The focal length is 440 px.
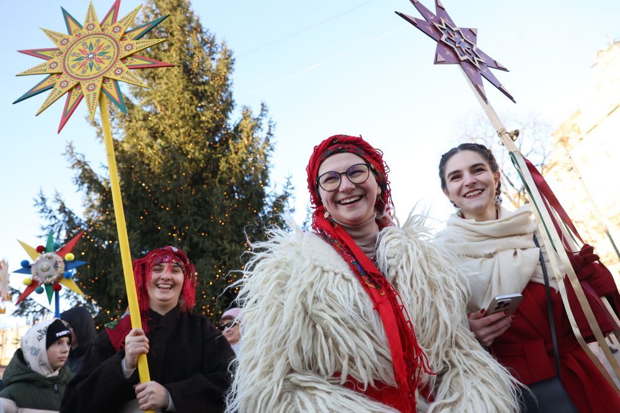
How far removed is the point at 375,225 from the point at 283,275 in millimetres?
571

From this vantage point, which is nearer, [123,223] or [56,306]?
[123,223]

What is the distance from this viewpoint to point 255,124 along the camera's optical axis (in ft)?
30.9

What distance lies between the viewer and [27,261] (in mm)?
4625

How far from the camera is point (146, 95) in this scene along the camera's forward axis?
9.39 metres

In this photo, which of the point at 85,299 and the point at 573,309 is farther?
the point at 85,299

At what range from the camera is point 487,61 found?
2.85 metres

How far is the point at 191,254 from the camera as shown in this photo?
8.01 metres

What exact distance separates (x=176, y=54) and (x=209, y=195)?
11.2 ft

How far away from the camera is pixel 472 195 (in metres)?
2.50

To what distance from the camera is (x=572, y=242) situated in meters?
2.35

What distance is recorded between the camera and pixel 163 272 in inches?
115

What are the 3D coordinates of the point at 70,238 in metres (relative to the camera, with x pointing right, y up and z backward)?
(-4.27, -0.58, -7.82)

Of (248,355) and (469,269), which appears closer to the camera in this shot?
(248,355)

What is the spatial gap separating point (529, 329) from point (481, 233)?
54 cm

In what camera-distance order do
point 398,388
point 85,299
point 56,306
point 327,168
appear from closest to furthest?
1. point 398,388
2. point 327,168
3. point 56,306
4. point 85,299

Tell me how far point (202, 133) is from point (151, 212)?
6.69 ft

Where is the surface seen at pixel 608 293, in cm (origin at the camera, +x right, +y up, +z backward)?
(148, -43, -218)

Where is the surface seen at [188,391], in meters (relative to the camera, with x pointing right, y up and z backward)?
(-0.68, -1.05, -2.47)

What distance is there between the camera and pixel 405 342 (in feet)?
5.65

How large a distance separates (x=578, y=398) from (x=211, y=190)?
24.0 feet

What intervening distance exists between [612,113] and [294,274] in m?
19.3

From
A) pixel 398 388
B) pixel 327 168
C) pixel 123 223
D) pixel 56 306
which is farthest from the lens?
pixel 56 306
